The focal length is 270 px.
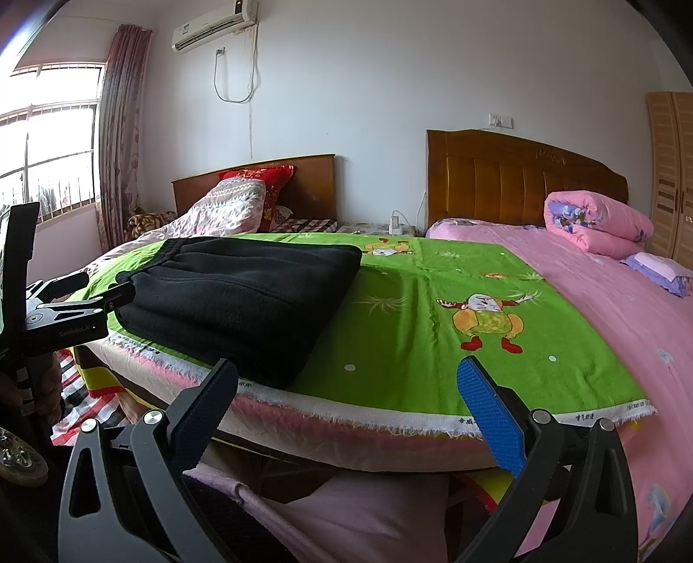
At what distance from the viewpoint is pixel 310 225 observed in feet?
5.422

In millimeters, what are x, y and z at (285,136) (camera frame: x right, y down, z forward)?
(-440, -1060, 1641)

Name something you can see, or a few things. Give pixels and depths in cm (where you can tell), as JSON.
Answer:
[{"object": "sheet", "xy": [433, 329], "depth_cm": 30.0}, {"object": "pink bed", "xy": [628, 312]}, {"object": "rolled pink quilt", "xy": [597, 221]}]

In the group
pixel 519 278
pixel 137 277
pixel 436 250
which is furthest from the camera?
pixel 436 250

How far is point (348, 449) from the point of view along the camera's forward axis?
0.648 ft

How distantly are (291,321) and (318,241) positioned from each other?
17.97 inches

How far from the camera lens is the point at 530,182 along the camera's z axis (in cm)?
130.7

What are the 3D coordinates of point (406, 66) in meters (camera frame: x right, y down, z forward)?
(0.388, -1.459, 1.292)

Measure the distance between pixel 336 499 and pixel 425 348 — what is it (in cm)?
20.3

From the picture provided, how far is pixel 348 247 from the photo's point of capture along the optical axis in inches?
17.06

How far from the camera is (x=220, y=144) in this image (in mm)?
1727

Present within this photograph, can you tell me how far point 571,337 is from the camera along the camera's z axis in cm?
26.0

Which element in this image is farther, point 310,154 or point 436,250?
point 310,154

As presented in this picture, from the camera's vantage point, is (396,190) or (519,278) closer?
(519,278)

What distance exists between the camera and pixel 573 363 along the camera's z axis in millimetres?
219

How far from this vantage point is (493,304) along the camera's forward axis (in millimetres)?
351

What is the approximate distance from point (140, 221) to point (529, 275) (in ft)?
7.999

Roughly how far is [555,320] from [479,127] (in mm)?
1632
